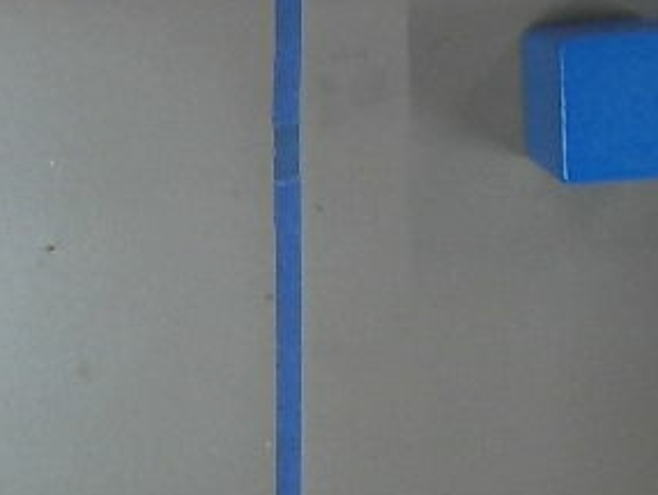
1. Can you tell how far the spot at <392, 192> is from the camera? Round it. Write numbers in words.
Sixteen inches
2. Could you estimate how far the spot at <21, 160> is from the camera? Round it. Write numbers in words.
Sixteen inches
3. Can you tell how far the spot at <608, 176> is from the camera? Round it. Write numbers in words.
Fifteen inches
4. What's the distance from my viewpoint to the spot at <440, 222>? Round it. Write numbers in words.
Seventeen inches
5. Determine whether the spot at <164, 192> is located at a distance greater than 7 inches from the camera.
Yep
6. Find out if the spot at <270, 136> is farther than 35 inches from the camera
Nope
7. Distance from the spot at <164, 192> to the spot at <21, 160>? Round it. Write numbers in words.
Two inches
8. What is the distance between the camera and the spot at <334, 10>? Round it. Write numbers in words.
Sixteen inches
